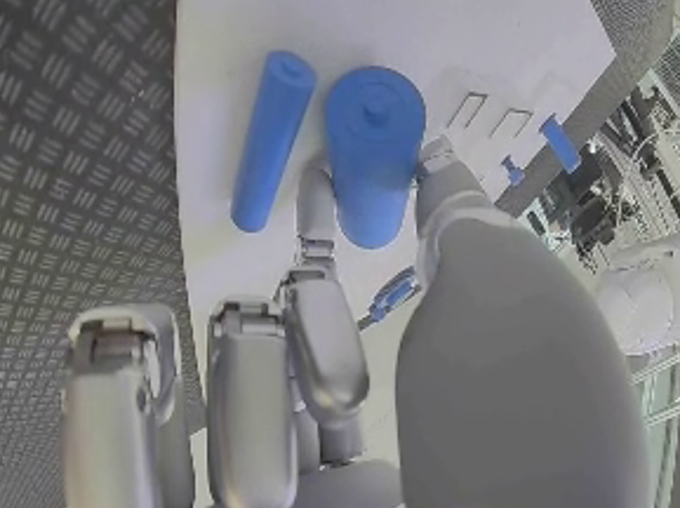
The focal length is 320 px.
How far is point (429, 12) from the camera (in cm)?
9.3
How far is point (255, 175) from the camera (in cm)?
8.7
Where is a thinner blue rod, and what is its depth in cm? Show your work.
Location: (271, 137)
Opposite edges: (250, 232), (294, 54)
Apparent size = √((294 − 250)² + (232 − 54)²) = 183 px
True size ≈ 4.9 cm
Depth = focal length × true size ÷ apparent size = 320 × 4.9 ÷ 183 = 8.6 cm
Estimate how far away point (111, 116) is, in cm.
6.1
